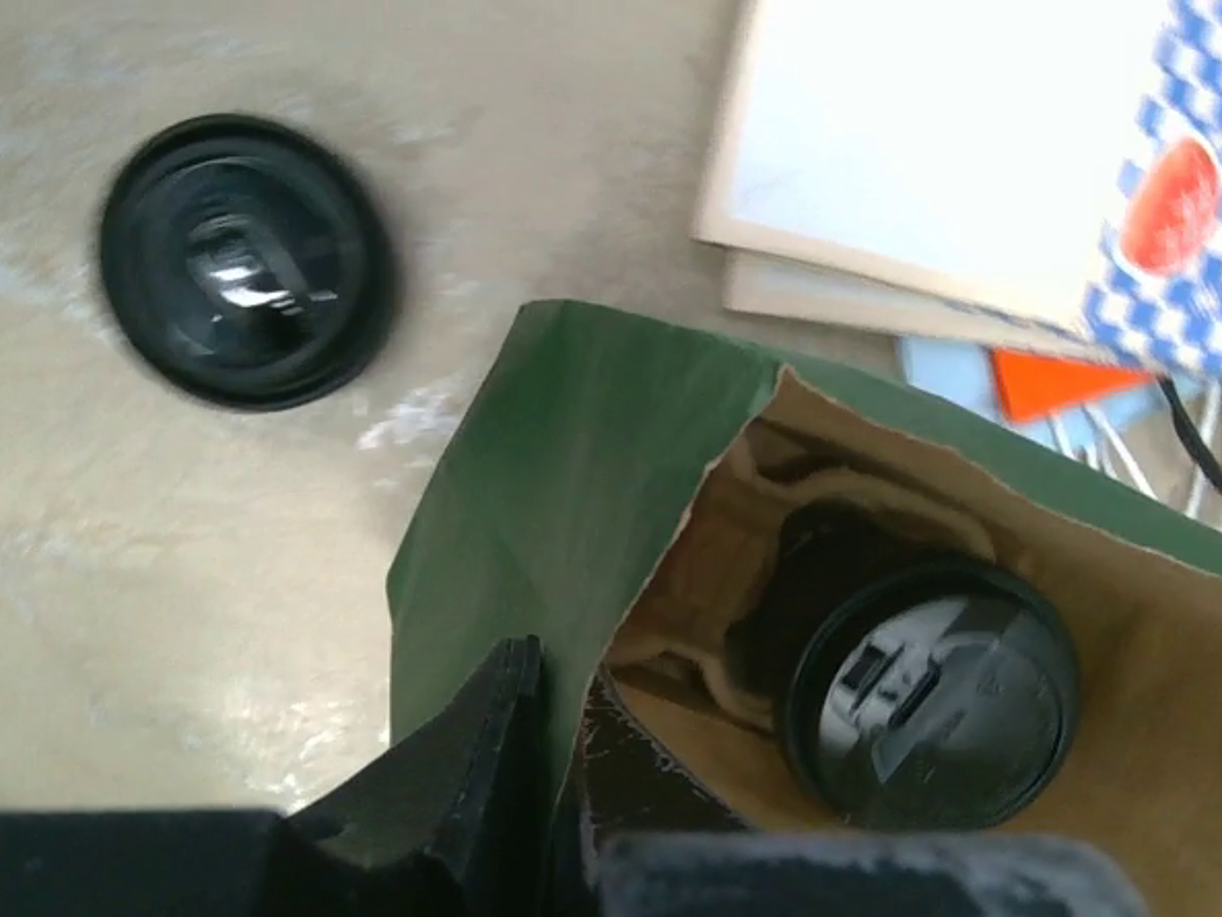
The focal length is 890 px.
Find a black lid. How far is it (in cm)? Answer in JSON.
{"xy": [250, 277], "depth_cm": 25.7}
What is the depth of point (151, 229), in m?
0.253
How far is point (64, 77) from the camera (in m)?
0.297
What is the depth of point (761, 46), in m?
0.315
